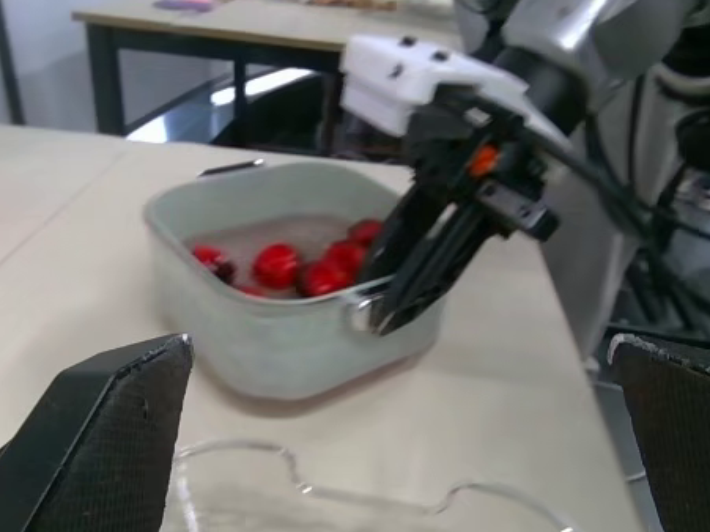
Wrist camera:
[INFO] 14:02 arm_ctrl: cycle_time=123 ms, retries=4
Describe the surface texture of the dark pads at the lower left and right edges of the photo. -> fine ridges or grid
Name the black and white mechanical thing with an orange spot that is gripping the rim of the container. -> robot gripper
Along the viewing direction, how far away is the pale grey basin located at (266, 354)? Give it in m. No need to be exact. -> 0.30 m.
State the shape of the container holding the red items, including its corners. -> rectangular with rounded corners
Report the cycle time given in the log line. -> 123 ms
